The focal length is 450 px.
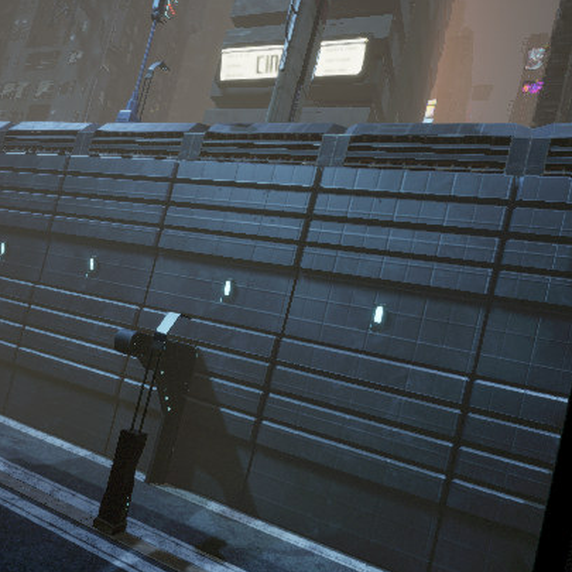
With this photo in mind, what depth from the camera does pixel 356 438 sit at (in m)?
13.2

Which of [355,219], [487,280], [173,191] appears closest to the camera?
[487,280]

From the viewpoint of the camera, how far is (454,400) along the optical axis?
12.6m

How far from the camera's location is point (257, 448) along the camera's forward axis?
47.3 ft

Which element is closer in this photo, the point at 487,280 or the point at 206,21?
the point at 487,280

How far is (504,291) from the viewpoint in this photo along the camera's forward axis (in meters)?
13.0

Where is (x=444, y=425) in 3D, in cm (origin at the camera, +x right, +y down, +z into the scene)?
(446, 399, 1251)

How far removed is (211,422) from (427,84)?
39.7 metres

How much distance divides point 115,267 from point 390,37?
76.3ft

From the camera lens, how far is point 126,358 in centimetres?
1705

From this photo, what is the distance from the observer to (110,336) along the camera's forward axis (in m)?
17.5

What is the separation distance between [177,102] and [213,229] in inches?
2933

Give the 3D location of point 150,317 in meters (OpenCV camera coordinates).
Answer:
(-5.18, 1.25, 17.03)

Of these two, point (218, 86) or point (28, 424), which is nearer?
point (28, 424)

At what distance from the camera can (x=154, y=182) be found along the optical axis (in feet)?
61.0

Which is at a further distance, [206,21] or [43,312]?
[206,21]

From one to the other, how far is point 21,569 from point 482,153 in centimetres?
1621

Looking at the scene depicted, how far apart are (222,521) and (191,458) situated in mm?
2997

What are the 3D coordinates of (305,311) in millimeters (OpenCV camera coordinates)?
(642, 917, 15120)

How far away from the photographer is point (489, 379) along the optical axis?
12.8m

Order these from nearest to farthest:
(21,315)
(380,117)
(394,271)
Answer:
(394,271) < (21,315) < (380,117)

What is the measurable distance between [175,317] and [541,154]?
37.7ft

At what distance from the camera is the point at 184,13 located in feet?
177
